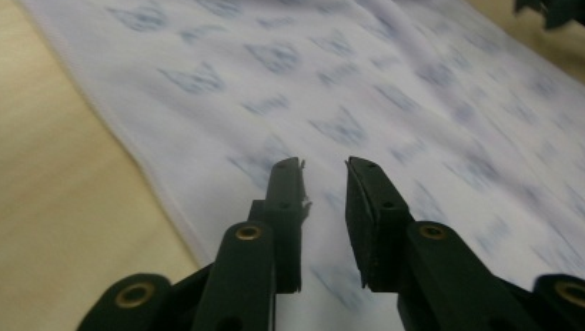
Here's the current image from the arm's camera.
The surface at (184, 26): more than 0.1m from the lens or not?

yes

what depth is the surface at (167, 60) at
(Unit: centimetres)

Close to 16.7cm.

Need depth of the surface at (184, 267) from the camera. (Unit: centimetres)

About 10.4cm from the camera.

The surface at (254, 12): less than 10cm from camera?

no

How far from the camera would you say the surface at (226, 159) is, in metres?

It's 0.124m away.

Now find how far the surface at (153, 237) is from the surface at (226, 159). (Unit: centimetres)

That's roughly 4.2cm.

